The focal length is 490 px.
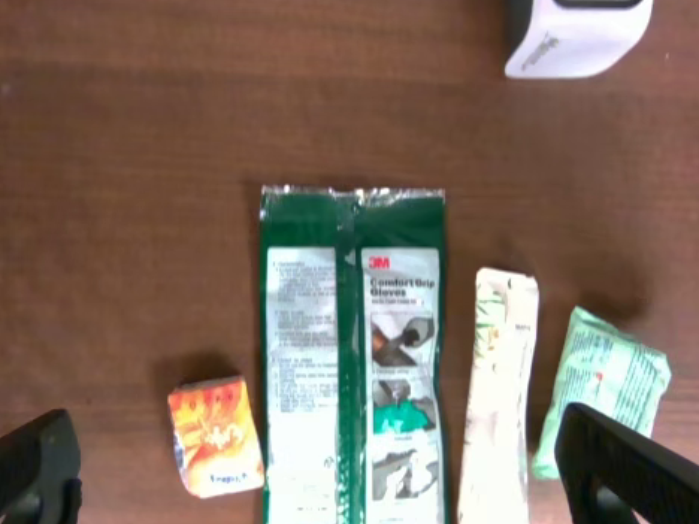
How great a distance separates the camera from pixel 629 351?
14.15 inches

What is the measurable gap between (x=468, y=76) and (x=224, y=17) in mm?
198

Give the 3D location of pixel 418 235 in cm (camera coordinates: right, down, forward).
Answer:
(5.3, -2.0, 37.6)

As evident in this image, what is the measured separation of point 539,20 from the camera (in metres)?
0.342

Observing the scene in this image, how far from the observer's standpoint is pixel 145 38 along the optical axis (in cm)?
35.7

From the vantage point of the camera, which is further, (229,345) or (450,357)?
(450,357)

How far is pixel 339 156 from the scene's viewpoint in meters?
0.377

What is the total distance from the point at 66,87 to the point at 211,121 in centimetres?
10.9

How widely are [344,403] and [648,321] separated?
0.264 meters

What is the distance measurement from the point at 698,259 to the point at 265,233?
0.363 m

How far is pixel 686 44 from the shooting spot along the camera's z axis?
0.433m

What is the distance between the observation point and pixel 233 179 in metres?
0.362

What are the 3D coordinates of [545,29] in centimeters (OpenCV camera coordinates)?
(13.7, -16.3, 34.5)

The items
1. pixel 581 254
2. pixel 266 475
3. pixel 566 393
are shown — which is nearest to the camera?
pixel 266 475

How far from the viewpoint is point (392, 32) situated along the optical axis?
389 millimetres

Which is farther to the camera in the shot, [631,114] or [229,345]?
[631,114]

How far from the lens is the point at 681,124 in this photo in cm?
42.8

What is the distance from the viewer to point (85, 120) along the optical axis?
13.64 inches

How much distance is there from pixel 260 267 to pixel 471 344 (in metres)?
0.174

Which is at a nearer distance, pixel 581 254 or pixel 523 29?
pixel 523 29

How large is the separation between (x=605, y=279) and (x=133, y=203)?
1.239 feet

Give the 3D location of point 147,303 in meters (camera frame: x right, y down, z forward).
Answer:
(-0.148, 0.031, 0.346)

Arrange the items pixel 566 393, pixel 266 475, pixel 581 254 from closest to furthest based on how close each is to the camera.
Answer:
pixel 266 475 → pixel 566 393 → pixel 581 254
